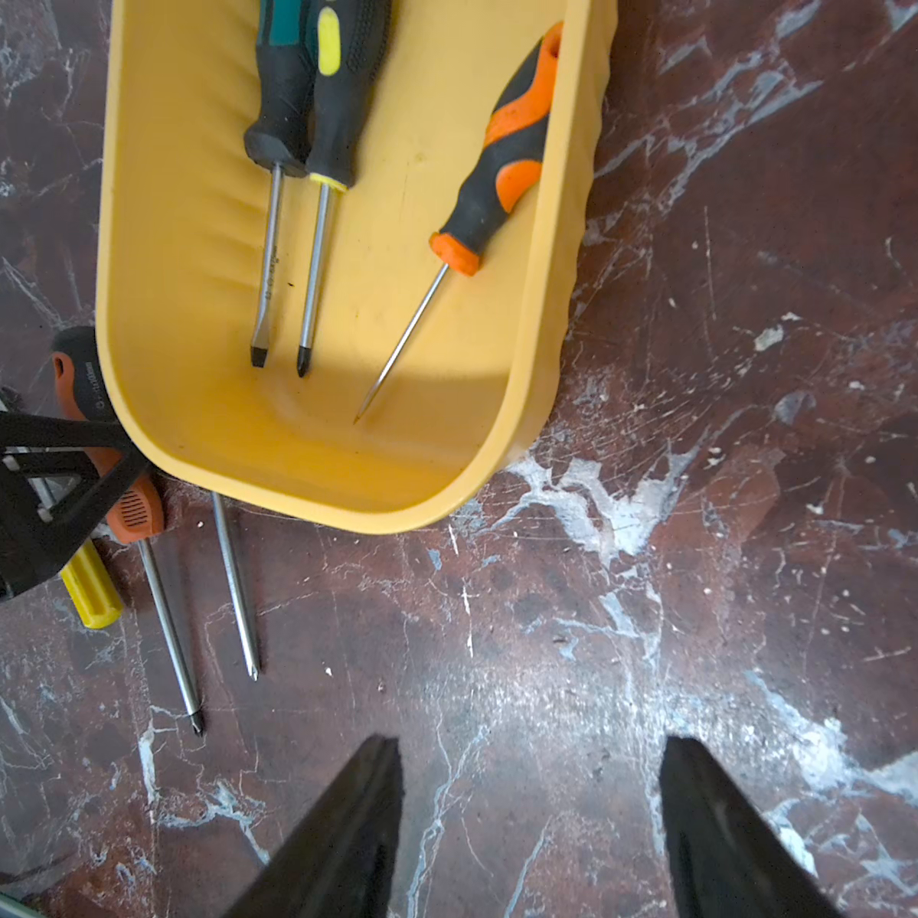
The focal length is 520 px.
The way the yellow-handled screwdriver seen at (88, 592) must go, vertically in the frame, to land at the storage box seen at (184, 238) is up.
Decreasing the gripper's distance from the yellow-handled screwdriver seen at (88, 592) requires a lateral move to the left.
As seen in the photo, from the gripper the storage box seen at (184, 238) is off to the left.
